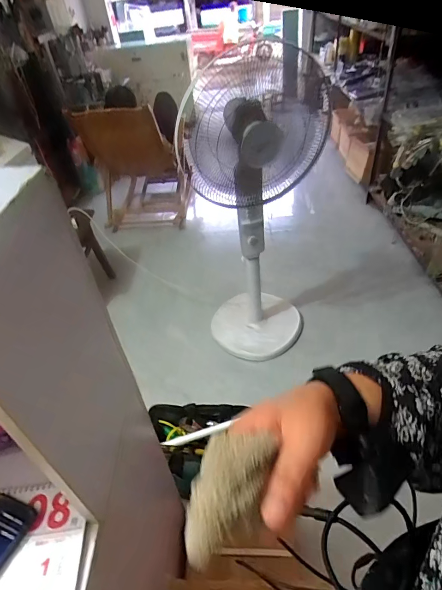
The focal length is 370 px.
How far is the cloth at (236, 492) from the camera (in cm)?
20.7
